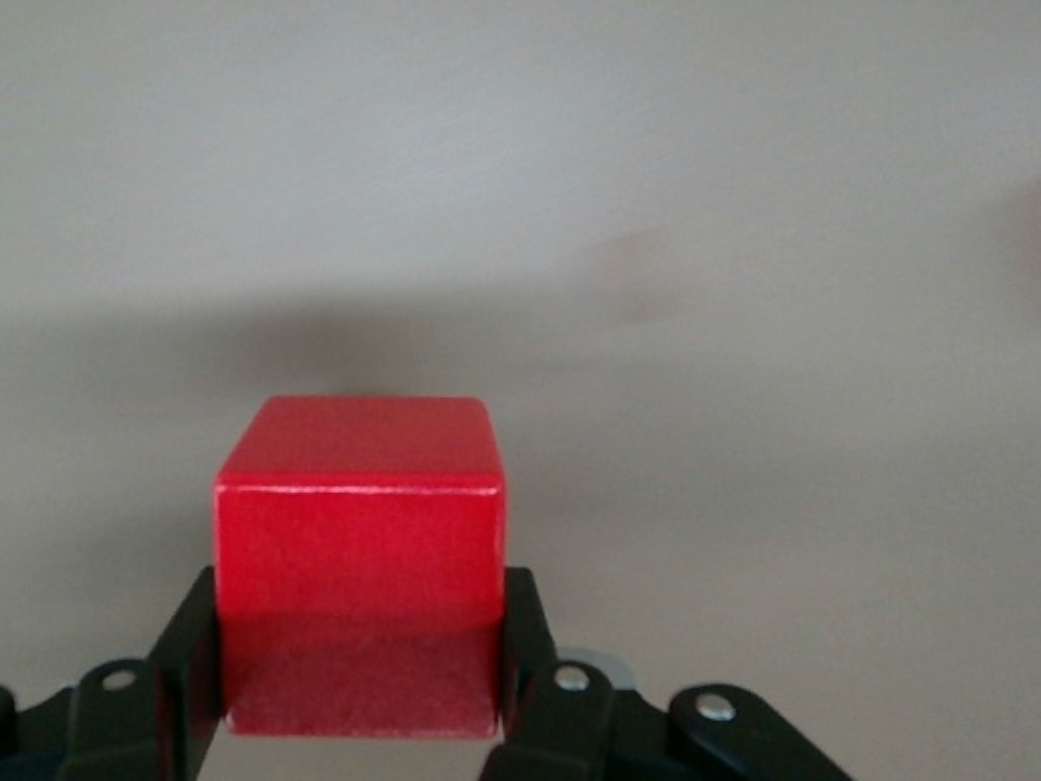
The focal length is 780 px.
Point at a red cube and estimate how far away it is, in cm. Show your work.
Pixel: (360, 507)
Edge pixels: (216, 567), (503, 567)
Apparent size = 503 - 216 = 287 px
Real size ≈ 5.0 cm
Distance from the camera = focal length · real size / apparent size = 780 · 5.0 / 287 = 13.6 cm
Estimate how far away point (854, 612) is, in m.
0.259
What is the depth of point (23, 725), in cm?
11.1
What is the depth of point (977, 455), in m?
0.257
